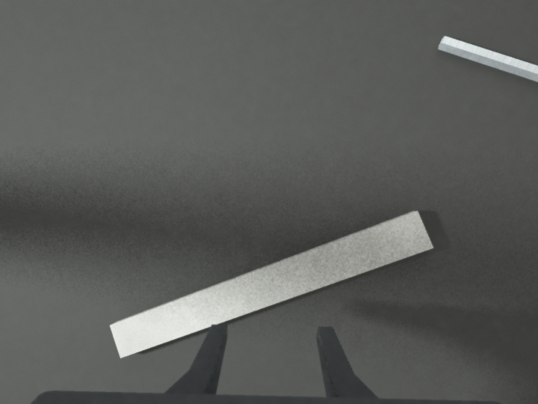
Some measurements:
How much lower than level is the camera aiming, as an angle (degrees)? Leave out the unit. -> 80
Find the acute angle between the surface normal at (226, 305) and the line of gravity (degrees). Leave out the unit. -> 0
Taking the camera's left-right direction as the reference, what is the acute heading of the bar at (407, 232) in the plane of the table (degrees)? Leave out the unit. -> 21
